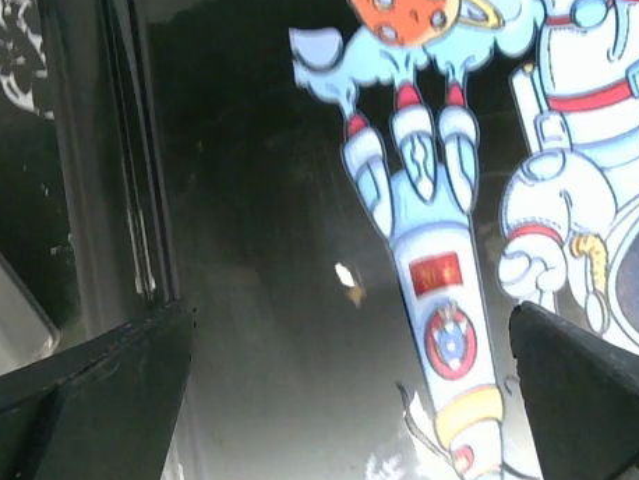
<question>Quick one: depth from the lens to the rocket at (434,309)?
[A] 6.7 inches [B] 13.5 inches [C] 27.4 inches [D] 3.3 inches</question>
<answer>[A] 6.7 inches</answer>
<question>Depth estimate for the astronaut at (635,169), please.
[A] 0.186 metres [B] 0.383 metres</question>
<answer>[A] 0.186 metres</answer>
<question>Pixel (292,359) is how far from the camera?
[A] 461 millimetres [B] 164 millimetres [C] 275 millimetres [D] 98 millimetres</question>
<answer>[B] 164 millimetres</answer>
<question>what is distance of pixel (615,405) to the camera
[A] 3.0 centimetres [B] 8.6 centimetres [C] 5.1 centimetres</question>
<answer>[B] 8.6 centimetres</answer>
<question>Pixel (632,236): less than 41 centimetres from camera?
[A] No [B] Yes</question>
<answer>[B] Yes</answer>
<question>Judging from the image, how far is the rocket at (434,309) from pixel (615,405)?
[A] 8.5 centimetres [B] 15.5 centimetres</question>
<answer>[A] 8.5 centimetres</answer>
